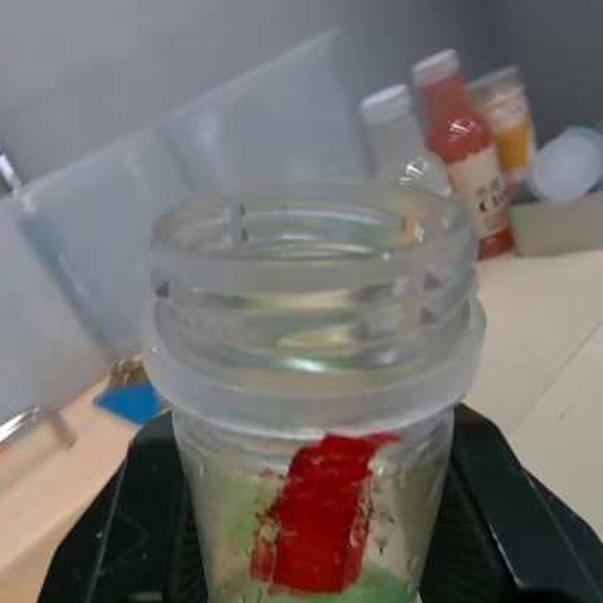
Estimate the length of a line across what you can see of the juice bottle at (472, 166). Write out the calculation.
Actual size ≈ 19.1 cm
Edges: (424, 59), (509, 249)
Size in the image = √((509 − 424)² + (249 − 59)²) = 208 px
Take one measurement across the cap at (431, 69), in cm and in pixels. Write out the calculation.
Actual size ≈ 4.2 cm
Edges: (412, 77), (458, 59)
Size in the image = √((458 − 412)² + (77 − 59)²) = 49 px
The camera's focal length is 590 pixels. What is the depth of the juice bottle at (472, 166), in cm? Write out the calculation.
Distance = focal length × actual size / size in the image = 590 × 19.1 / 208 = 54.2 cm
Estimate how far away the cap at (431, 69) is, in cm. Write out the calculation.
Distance = focal length × actual size / size in the image = 590 × 4.2 / 49 = 50.6 cm
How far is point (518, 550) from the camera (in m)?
0.059
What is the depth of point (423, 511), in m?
0.067
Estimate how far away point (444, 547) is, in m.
0.068
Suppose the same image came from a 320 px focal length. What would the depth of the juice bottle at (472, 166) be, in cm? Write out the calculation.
Distance = focal length × actual size / size in the image = 320 × 19.1 / 208 = 29.4 cm
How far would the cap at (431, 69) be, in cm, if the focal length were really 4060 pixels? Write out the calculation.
Distance = focal length × actual size / size in the image = 4060 × 4.2 / 49 = 348.0 cm
